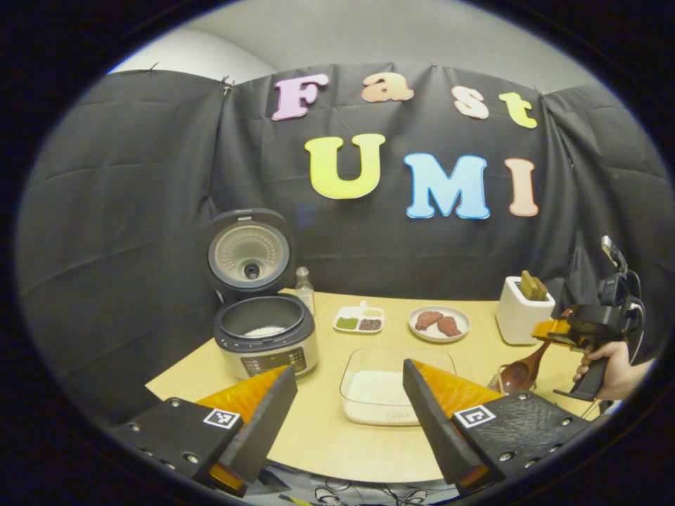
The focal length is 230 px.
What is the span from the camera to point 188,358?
1.675 ft

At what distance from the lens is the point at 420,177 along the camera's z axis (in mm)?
867

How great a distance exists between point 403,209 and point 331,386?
79.9 centimetres

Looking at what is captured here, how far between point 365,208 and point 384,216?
0.093 meters

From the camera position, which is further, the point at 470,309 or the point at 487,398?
the point at 470,309

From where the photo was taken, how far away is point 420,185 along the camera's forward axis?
0.878m

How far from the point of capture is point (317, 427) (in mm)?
320

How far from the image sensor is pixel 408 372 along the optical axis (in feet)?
0.399

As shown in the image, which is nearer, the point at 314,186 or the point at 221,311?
the point at 221,311

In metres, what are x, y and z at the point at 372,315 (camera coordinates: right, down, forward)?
(0.127, 0.260, 0.790)

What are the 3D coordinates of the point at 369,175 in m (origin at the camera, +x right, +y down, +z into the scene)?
(0.133, -0.378, 0.901)

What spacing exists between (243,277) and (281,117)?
906mm

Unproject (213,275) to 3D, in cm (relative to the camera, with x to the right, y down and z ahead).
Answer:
(-33.4, 6.5, 53.5)

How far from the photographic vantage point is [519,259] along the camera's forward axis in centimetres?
85.6

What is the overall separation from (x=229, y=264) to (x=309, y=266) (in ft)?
1.713

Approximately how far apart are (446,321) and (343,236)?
0.588 meters

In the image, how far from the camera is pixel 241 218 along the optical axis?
494mm

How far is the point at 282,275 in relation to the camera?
63.5 cm

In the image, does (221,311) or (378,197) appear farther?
(378,197)

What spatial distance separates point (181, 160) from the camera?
82.2 centimetres

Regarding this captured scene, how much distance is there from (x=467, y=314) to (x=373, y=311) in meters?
0.372

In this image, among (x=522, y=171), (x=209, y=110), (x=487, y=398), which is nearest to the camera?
(x=487, y=398)

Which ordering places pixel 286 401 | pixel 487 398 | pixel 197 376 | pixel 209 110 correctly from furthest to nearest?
pixel 209 110 > pixel 197 376 > pixel 286 401 > pixel 487 398
